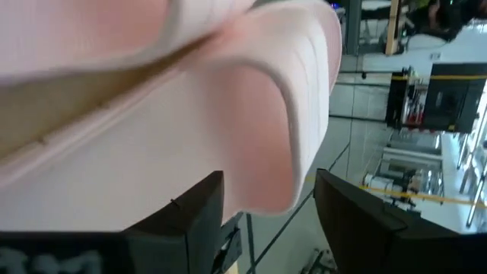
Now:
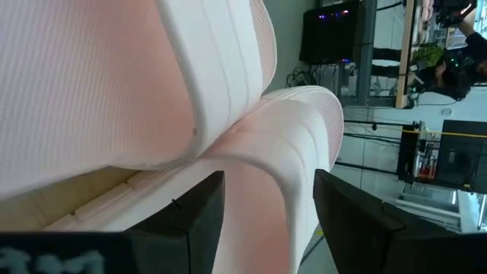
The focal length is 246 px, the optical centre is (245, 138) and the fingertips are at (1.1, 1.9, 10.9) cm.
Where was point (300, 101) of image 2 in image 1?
[298, 9]
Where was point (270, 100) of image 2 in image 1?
[263, 9]
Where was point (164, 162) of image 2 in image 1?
[131, 55]
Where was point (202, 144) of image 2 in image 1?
[176, 33]
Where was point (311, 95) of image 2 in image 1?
[310, 5]
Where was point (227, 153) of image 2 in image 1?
[219, 56]
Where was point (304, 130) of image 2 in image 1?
[305, 36]
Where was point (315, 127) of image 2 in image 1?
[315, 36]
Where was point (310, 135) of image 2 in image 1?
[311, 43]
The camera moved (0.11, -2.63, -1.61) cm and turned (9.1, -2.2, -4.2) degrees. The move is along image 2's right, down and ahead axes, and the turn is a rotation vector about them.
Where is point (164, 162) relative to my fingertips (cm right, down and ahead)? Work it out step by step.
Same point in image 1: (131, 55)
Lens distortion: small
With the camera's turn undone = (131, 55) rotated by (-9.1, 2.2, 4.2) degrees = (151, 90)
Shift in y = 90 - 162 = -72 px
Pixels from centre = 90 - 138 = -48 px
Depth = (focal length * move down - pixels from centre * move ahead) / shift = (246 * (-2.63) - (-48) * (-1.61)) / (-72) = (-646.98 - 77.28) / (-72) = -724.26 / (-72) = 10.1 cm
Right of the camera = (x - centre x) * depth / focal length = (164 - 245) * 10.1 / 246 = -3.3 cm
Down from the camera = (y - centre y) * depth / focal length = (162 - 138) * 10.1 / 246 = 1.0 cm
Offset = (right, down, depth) - fingertips = (-3.3, 1.0, 10.1) - (1.1, 1.9, 10.9) = (-4.4, -0.9, -0.8) cm
Between the fingers? maybe
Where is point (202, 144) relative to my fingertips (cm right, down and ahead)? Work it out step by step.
Same point in image 1: (176, 33)
Lens distortion: small
With the camera's turn undone = (176, 33) rotated by (-9.1, 2.2, 4.2) degrees = (195, 73)
Shift in y = 73 - 144 = -71 px
Pixels from centre = 73 - 138 = -65 px
Depth = (focal length * move down - pixels from centre * move ahead) / shift = (246 * (-2.63) - (-65) * (-1.61)) / (-71) = (-646.98 - 104.65) / (-71) = -751.63 / (-71) = 10.6 cm
Right of the camera = (x - centre x) * depth / focal length = (202 - 245) * 10.6 / 246 = -1.9 cm
Down from the camera = (y - centre y) * depth / focal length = (144 - 138) * 10.6 / 246 = 0.3 cm
Offset = (right, down, depth) - fingertips = (-1.9, 0.3, 10.6) - (1.1, 1.9, 10.9) = (-3.0, -1.6, -0.3) cm
Between the fingers? maybe
